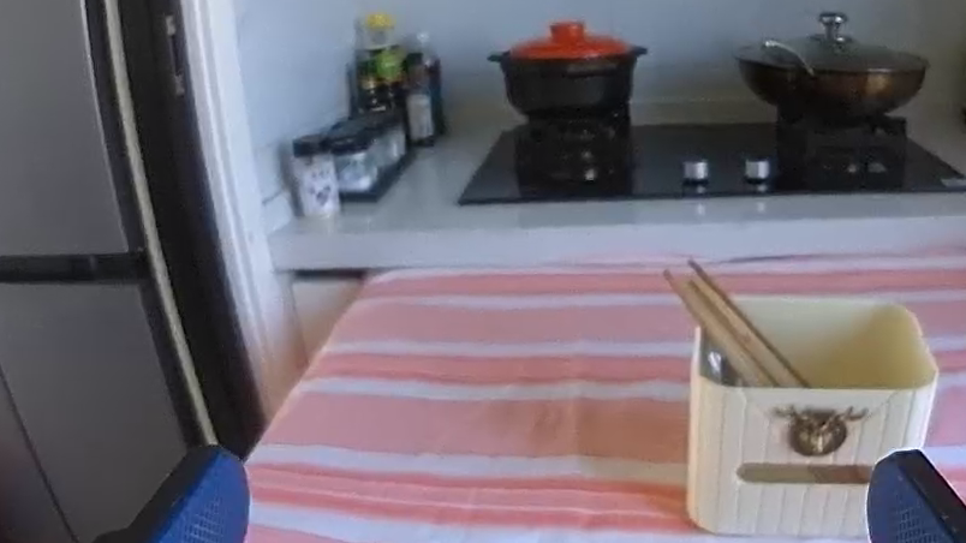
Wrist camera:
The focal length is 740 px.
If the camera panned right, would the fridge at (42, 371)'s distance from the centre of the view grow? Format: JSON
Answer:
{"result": "yes"}
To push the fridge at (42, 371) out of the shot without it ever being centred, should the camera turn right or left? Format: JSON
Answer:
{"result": "right"}
